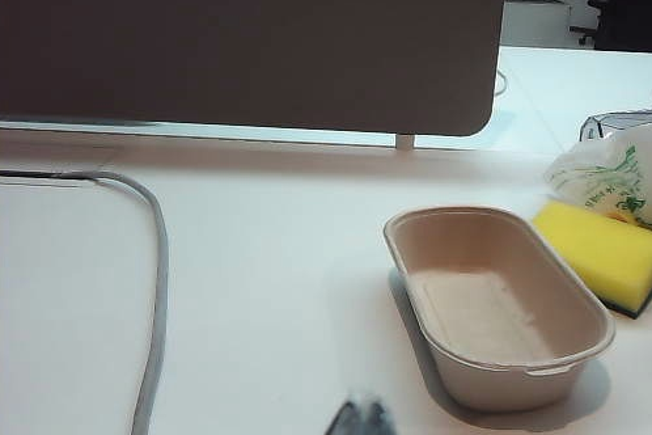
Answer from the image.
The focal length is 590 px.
The gap from the gripper tips to the yellow sponge at (x=604, y=250) is around 37 centimeters.
The gap from the gripper tips to the beige tray at (x=492, y=307) is around 34 centimeters.
